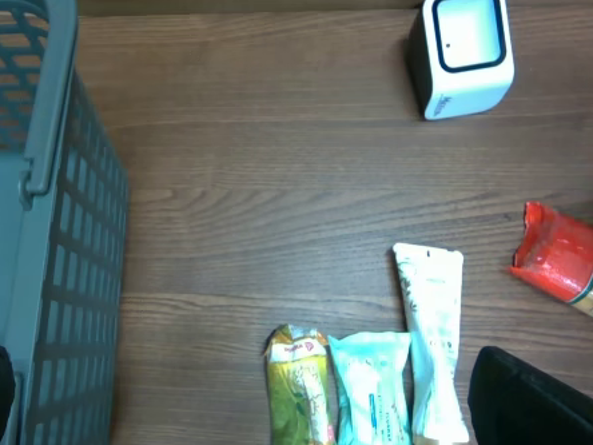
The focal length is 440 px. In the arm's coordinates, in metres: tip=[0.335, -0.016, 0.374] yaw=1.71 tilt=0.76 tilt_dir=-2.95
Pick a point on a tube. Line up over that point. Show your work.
Tube: at (429, 265)
Going straight down, the gripper lands at: (250, 357)
Offset right in the image ≈ 0.188 m
Offset up in the image ≈ 0.095 m
Image right, in the arm's axes = (cos(yaw), sin(yaw)) = (cos(1.71), sin(1.71)) = (-0.139, 0.990)
Image up, in the arm's axes = (-sin(yaw), cos(yaw)) = (-0.990, -0.139)
Move = offset right · image right + offset up · image up = 0.188 · (-0.139, 0.990) + 0.095 · (-0.990, -0.139) = (-0.120, 0.173) m
New position = tip + move = (0.335, -0.016) + (-0.120, 0.173) = (0.215, 0.157) m
Length of the move = √((-0.120)² + 0.173²) = 0.211 m
Already lined up (within 0.02 m)? 0.211 ≥ 0.02, so no
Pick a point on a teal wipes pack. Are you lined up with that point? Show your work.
Teal wipes pack: at (370, 354)
Going straight down, the gripper lands at: (250, 357)
Offset right in the image ≈ 0.120 m
Offset up in the image ≈ 0.004 m
Image right, in the arm's axes = (cos(yaw), sin(yaw)) = (cos(1.71), sin(1.71)) = (-0.139, 0.990)
Image up, in the arm's axes = (-sin(yaw), cos(yaw)) = (-0.990, -0.139)
Move = offset right · image right + offset up · image up = 0.120 · (-0.139, 0.990) + 0.004 · (-0.990, -0.139) = (-0.021, 0.118) m
New position = tip + move = (0.335, -0.016) + (-0.021, 0.118) = (0.314, 0.102) m
Length of the move = √((-0.021)² + 0.118²) = 0.120 m
Lined up (within 0.02 m)? 0.120 ≥ 0.02, so no
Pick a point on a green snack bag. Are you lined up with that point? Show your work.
Green snack bag: at (295, 352)
Going straight down, the gripper lands at: (250, 357)
Offset right in the image ≈ 0.044 m
Offset up in the image ≈ 0.006 m
Image right, in the arm's axes = (cos(yaw), sin(yaw)) = (cos(1.71), sin(1.71)) = (-0.139, 0.990)
Image up, in the arm's axes = (-sin(yaw), cos(yaw)) = (-0.990, -0.139)
Move = offset right · image right + offset up · image up = 0.044 · (-0.139, 0.990) + 0.006 · (-0.990, -0.139) = (-0.012, 0.043) m
New position = tip + move = (0.335, -0.016) + (-0.012, 0.043) = (0.323, 0.027) m
Length of the move = √((-0.012)² + 0.043²) = 0.045 m
Lined up (within 0.02 m)? 0.045 ≥ 0.02, so no
